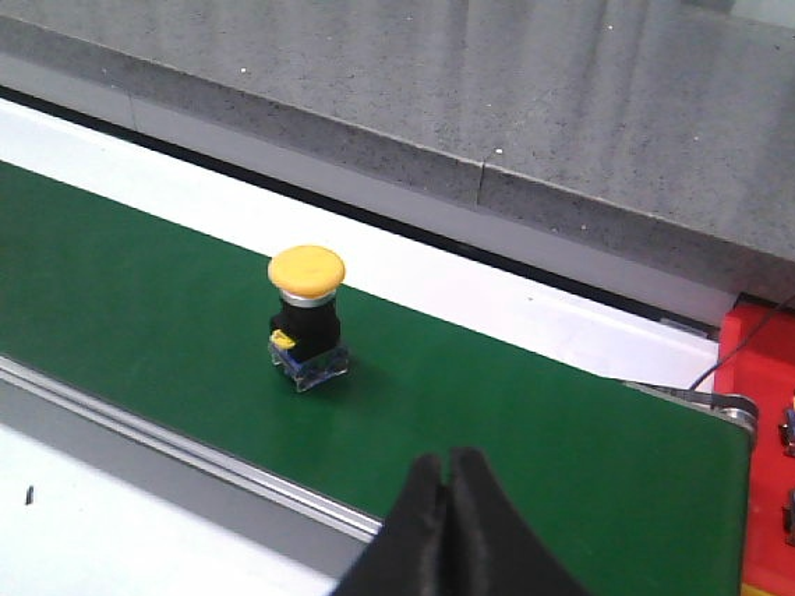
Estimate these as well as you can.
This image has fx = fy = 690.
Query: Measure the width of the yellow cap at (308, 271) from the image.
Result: 3.7 cm.
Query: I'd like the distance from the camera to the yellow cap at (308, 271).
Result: 34.1 cm.
